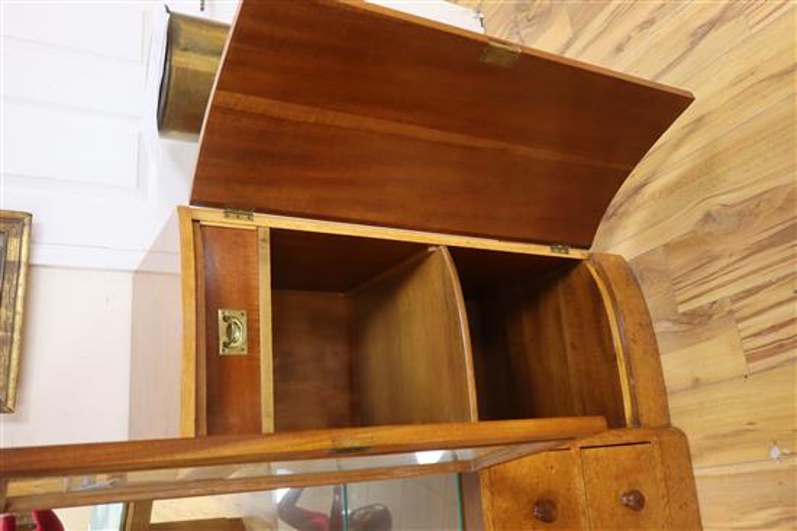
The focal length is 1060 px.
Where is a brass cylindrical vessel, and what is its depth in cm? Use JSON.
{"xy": [189, 73], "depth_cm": 198.9}
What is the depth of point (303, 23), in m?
1.505
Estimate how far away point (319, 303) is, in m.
2.048
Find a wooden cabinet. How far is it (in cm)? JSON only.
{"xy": [403, 330], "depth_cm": 186.1}
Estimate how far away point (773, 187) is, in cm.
182.1
